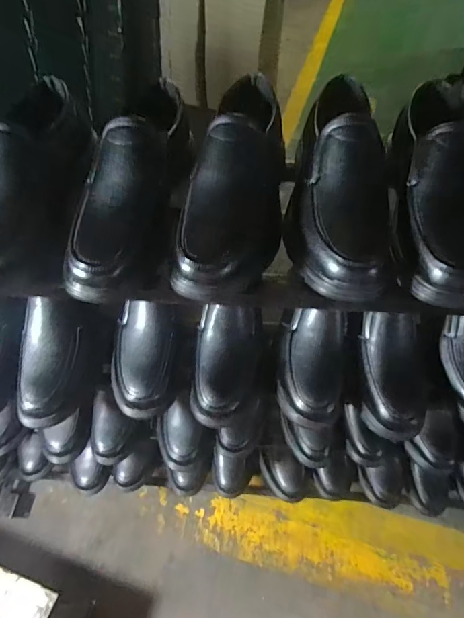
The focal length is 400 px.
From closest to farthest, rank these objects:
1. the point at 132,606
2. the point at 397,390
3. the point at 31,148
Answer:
the point at 31,148, the point at 397,390, the point at 132,606

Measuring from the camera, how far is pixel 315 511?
3.915 ft

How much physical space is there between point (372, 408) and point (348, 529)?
0.87 meters

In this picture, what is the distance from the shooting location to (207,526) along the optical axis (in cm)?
117.0

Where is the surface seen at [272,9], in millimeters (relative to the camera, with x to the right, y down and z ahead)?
(203, -1524, 2009)

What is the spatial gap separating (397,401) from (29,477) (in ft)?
2.71

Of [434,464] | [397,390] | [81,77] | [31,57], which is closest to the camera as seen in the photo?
[397,390]

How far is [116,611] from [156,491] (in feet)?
1.01

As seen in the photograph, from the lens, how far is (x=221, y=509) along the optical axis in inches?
46.82

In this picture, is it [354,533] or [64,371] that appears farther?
[354,533]

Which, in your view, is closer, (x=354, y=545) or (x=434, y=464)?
(x=434, y=464)

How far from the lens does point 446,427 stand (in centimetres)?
69.9

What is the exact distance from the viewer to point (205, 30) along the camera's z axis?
7.159 ft

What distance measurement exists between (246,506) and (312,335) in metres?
0.86

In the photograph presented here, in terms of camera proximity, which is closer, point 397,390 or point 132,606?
point 397,390

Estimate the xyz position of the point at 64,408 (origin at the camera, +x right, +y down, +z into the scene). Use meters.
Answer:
(-0.230, 0.136, 0.542)

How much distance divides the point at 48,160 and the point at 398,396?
48.7 cm

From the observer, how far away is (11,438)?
2.408ft

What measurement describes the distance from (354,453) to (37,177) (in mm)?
658

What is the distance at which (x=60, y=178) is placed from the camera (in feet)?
1.35

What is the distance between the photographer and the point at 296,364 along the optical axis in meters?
0.54

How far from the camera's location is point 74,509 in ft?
3.89

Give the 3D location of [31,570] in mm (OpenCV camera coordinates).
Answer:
(-560, 733, 1107)
